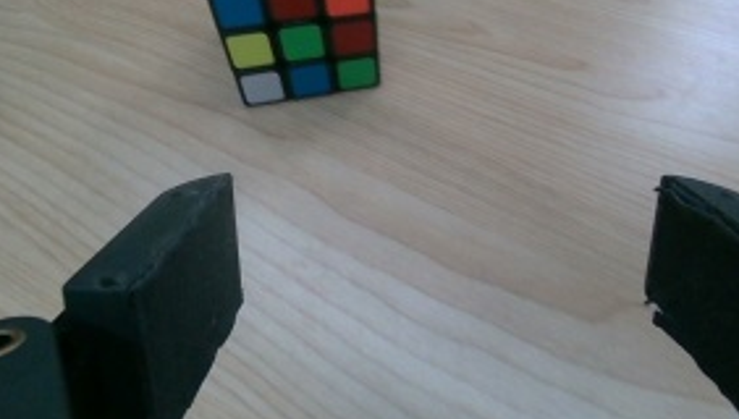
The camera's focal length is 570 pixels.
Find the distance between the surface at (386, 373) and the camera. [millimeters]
168
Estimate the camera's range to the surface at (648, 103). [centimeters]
22.1
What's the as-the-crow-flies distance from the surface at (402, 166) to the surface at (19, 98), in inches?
6.3
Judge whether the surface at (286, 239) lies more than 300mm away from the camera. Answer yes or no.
no
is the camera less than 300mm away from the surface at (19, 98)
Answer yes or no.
yes
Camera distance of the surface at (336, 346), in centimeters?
17.3
